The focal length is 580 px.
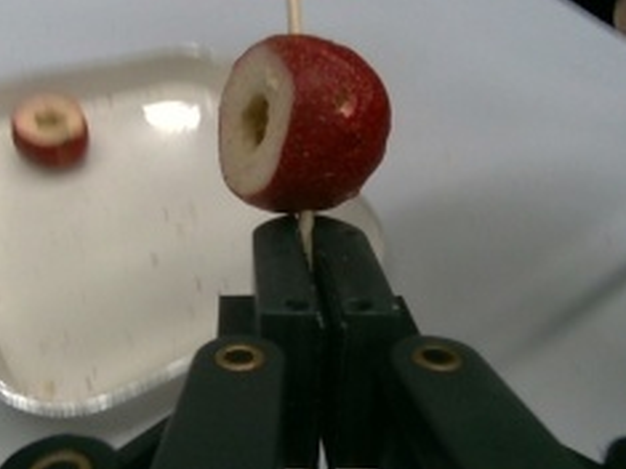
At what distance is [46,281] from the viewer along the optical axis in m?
0.191

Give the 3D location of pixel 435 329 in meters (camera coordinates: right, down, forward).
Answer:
(0.046, 0.036, 0.229)

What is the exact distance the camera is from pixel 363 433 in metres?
0.079

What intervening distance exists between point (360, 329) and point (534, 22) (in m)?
0.434

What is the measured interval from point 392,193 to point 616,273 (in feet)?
0.350

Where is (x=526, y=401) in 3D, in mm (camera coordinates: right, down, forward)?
(76, 60, 218)

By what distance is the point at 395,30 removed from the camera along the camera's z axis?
1.254 feet

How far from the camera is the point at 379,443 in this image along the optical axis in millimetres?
79

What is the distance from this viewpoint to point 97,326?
186 millimetres

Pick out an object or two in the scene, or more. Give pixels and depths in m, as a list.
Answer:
- metal tray [1,299]: 0.182 m

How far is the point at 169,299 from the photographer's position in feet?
0.657

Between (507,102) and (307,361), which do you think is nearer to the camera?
(307,361)

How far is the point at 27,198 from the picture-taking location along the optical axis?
0.694 ft

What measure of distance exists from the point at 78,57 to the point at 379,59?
0.174 m

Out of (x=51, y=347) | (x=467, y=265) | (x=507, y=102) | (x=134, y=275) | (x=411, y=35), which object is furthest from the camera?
(x=411, y=35)

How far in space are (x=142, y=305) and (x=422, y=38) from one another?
0.273m

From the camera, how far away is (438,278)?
247 mm

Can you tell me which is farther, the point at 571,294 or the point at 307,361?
the point at 571,294
